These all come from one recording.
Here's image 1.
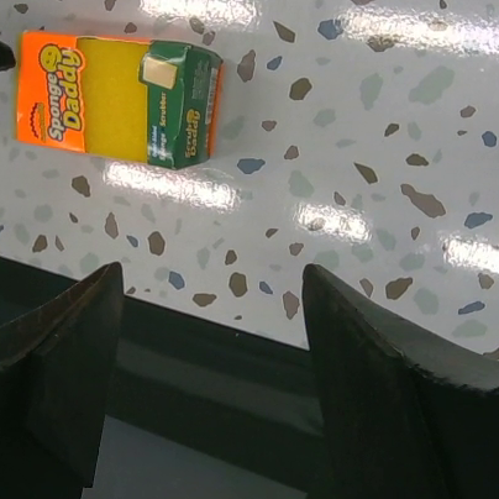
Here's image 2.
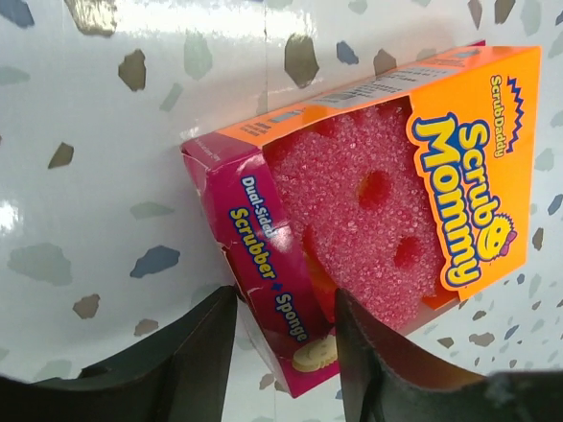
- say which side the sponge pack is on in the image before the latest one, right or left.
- Left.
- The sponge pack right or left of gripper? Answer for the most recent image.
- Right.
